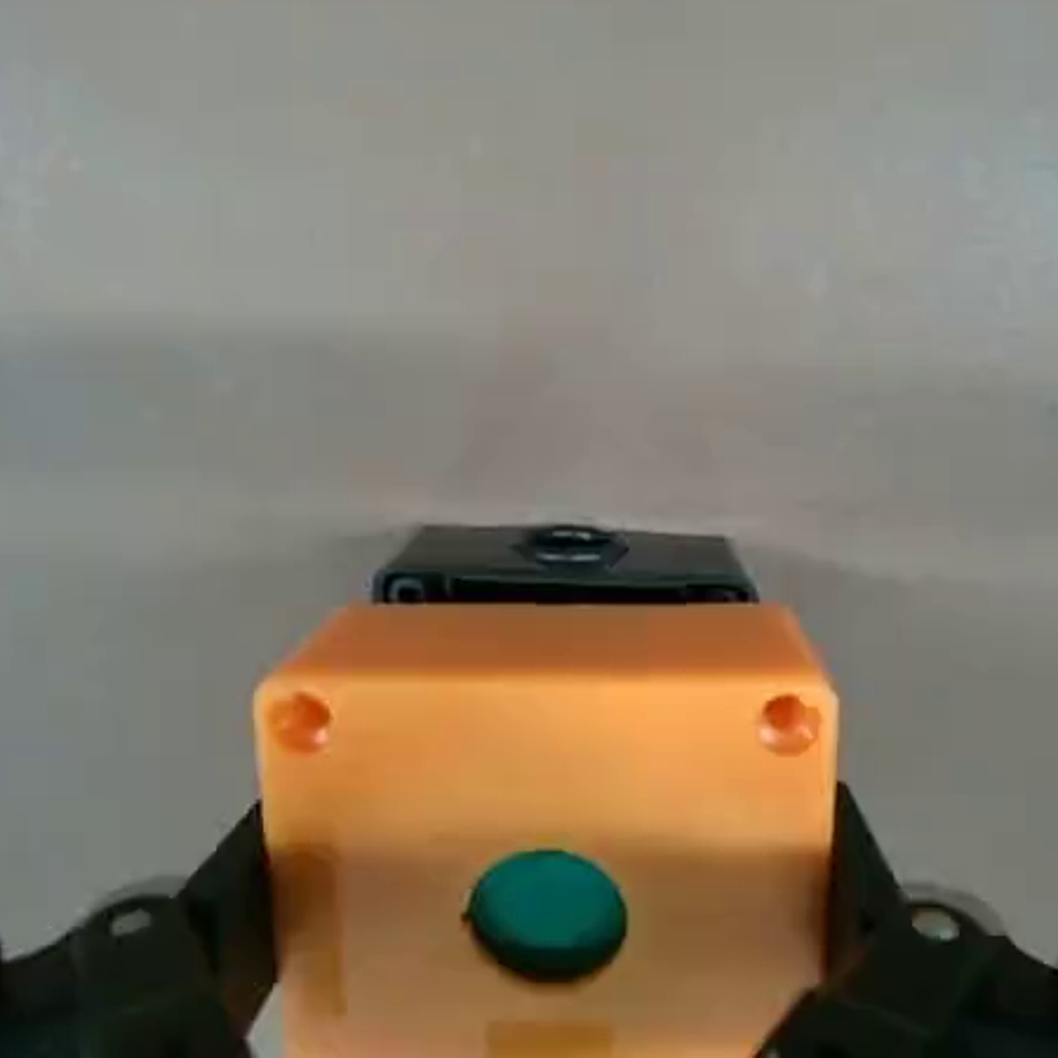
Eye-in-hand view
Would a ruler show the green button at <551, 913> as wider than 1.9 inches? Return JSON.
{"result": false}

Give an estimate of the distance between the green button at <551, 913> and the orange button box at <541, 753>. I need it in inches. Return JSON.
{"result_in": 0.9}

From the camera, how far is the green button at <551, 913>? I need it in inches. Return JSON.
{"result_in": 4.7}

